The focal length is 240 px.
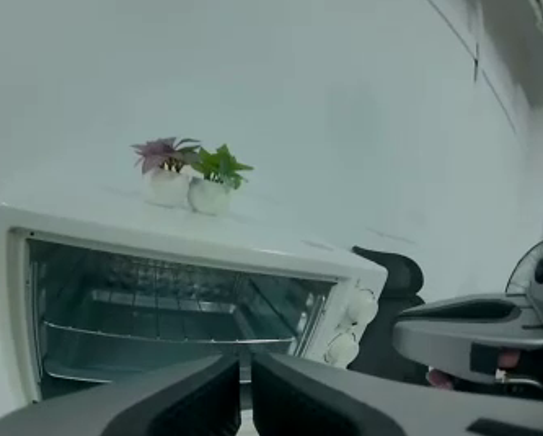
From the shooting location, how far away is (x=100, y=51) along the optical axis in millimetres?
428

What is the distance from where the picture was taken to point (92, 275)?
1.208 ft

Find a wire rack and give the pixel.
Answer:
(154, 337)

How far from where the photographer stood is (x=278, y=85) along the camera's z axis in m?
0.633

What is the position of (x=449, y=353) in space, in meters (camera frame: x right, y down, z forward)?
(0.109, 0.079, 0.121)

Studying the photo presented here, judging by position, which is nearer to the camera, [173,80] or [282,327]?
[282,327]

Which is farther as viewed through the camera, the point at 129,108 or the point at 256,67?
the point at 256,67

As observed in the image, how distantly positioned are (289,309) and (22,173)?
2.068ft

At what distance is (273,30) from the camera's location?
0.601m

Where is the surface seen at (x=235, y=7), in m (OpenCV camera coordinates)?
(-0.080, -0.561, 0.546)

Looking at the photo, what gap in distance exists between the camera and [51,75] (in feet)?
1.270

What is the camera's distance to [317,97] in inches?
27.21

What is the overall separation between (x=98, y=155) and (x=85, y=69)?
206mm

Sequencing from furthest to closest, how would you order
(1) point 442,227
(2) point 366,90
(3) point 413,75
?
1. (1) point 442,227
2. (3) point 413,75
3. (2) point 366,90

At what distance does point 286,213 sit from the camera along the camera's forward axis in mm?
703

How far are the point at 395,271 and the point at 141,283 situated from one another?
2.635ft

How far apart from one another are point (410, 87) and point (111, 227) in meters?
1.108

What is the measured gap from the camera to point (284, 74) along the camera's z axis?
636mm

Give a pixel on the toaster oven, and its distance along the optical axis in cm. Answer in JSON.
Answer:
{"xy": [188, 293], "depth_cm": 46.5}
